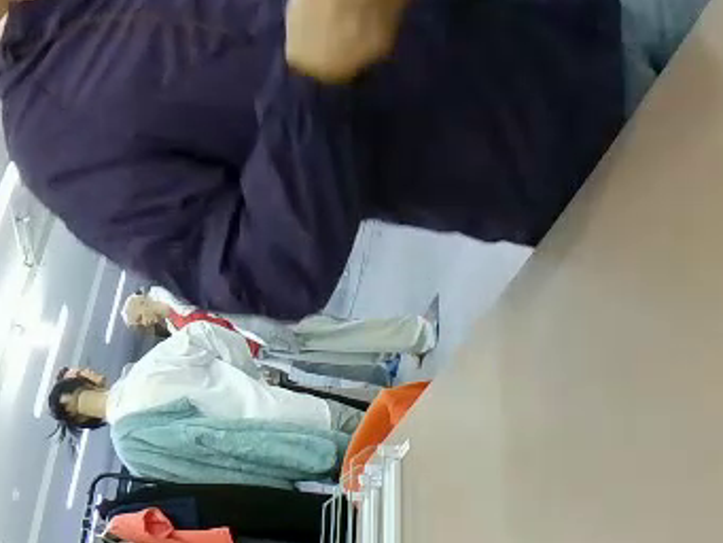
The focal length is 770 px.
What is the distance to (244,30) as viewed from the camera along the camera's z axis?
652 mm

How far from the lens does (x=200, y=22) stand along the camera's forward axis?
64.8 centimetres

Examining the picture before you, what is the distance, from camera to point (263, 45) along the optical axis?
2.146 feet

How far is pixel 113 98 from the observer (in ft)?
2.137

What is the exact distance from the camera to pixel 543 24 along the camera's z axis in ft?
2.311

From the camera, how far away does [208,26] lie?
650mm

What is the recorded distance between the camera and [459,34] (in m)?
0.690

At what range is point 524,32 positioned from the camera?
702 mm

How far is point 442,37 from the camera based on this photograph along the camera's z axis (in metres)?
0.688
